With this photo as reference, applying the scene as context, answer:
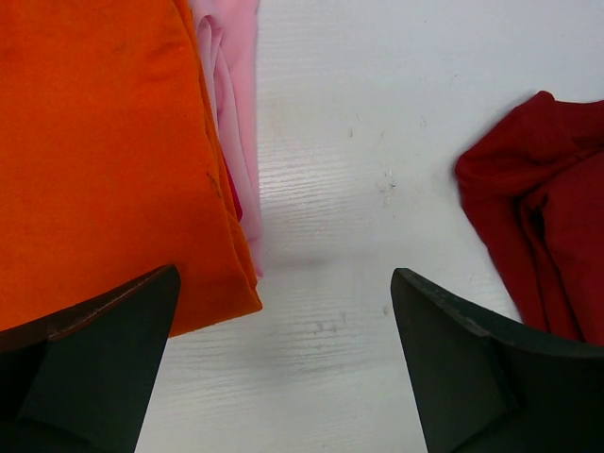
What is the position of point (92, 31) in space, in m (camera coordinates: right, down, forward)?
(-0.091, -0.089, 0.161)

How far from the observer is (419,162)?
251 mm

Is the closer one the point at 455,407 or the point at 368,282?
the point at 455,407

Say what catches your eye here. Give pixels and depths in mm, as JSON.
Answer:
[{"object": "pink t-shirt", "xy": [231, 85], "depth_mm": 223}]

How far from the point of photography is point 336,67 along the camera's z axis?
0.796 ft

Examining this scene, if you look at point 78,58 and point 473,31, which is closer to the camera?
point 78,58

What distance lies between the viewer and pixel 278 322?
0.246 m

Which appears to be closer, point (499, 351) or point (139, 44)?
point (499, 351)

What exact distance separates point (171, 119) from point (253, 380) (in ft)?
0.567

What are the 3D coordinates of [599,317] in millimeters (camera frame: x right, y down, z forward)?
(191, 54, 231)

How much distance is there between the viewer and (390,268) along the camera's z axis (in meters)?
0.252

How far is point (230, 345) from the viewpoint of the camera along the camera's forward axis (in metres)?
0.243

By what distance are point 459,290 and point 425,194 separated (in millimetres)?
71

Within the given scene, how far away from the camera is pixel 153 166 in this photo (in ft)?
0.535

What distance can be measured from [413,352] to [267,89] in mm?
186

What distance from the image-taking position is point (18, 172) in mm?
168

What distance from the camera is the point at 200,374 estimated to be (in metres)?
0.242

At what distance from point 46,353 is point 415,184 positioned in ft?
0.751
